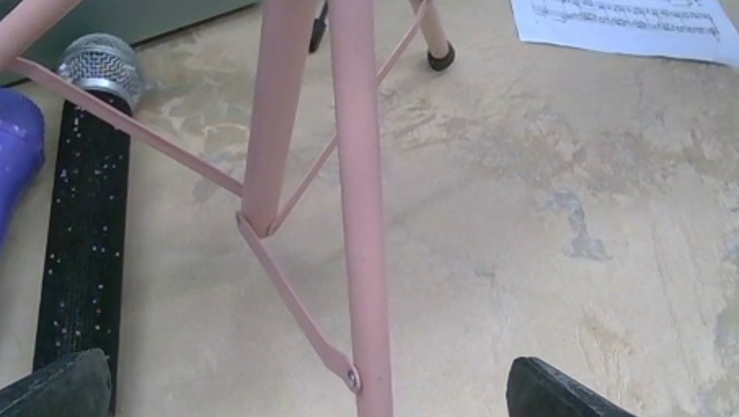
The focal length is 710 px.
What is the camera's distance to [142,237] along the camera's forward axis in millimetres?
400

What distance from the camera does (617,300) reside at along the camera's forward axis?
448 millimetres

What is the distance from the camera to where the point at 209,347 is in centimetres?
37.1

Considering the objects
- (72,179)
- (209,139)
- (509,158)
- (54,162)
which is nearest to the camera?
(72,179)

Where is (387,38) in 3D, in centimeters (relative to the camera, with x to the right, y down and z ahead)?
(1.3, -12.8, 54.0)

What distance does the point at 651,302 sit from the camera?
17.87 inches

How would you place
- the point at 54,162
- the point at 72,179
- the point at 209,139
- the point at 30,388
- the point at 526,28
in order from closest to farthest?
the point at 30,388 → the point at 72,179 → the point at 54,162 → the point at 209,139 → the point at 526,28

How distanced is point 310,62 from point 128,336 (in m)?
0.240

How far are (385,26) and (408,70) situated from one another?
0.047 metres

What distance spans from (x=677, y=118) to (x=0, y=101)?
0.477 m

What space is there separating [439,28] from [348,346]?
8.32 inches

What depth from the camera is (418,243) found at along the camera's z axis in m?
0.440

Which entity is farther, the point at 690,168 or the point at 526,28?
the point at 526,28

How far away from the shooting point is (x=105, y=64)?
0.404 meters

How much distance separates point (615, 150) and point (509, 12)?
0.493ft

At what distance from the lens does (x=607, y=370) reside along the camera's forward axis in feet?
1.369

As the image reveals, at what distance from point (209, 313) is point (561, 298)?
21.5 centimetres

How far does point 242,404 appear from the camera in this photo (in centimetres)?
35.7

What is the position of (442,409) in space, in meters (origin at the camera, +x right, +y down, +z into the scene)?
(0.040, 0.110, 0.380)

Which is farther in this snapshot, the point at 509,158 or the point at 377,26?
the point at 377,26

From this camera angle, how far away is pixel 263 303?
393mm

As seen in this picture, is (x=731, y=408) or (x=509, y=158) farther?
(x=509, y=158)

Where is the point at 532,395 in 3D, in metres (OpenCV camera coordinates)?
(0.030, 0.034, 0.128)
